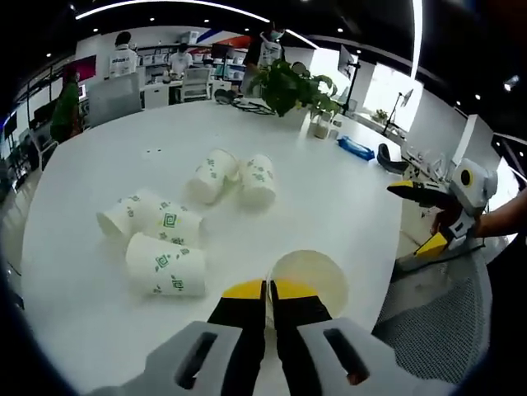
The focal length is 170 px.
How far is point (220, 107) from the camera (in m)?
0.843
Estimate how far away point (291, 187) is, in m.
0.378
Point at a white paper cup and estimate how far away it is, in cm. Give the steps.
Pixel: (220, 165)
Endpoints: (192, 196), (233, 156)
Apparent span = √((233 − 192)² + (196 − 156)²) = 57 px
Real span ≈ 10.2 cm
Distance from the camera = focal length × real span ÷ apparent span = 170 × 10.2 ÷ 57 = 30.4 cm
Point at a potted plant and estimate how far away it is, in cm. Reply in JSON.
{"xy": [288, 87], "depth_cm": 55.9}
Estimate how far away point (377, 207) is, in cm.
39.1
